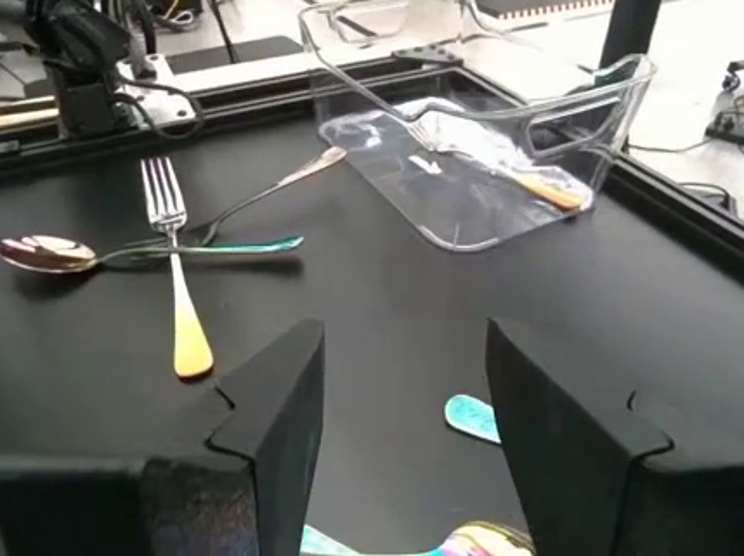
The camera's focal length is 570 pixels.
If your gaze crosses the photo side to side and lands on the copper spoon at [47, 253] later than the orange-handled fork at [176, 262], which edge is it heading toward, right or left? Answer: left
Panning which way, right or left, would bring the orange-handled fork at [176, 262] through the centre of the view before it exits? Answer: left
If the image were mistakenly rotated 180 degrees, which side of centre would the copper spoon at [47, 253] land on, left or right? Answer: right
